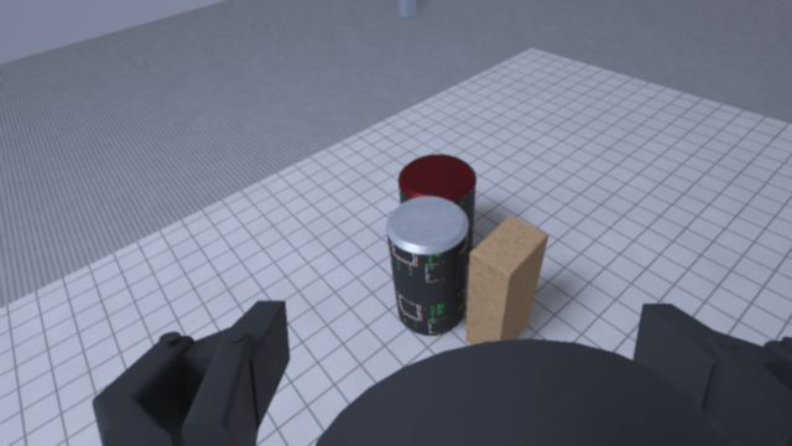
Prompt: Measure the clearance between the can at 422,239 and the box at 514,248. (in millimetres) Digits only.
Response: 14

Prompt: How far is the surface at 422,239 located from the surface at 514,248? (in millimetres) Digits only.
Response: 67

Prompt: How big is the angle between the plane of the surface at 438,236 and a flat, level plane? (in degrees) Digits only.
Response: 0

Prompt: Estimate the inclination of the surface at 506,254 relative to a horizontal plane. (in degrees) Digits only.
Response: 0

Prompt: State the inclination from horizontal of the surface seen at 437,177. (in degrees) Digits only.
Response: 0

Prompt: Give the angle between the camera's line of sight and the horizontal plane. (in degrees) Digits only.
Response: 43

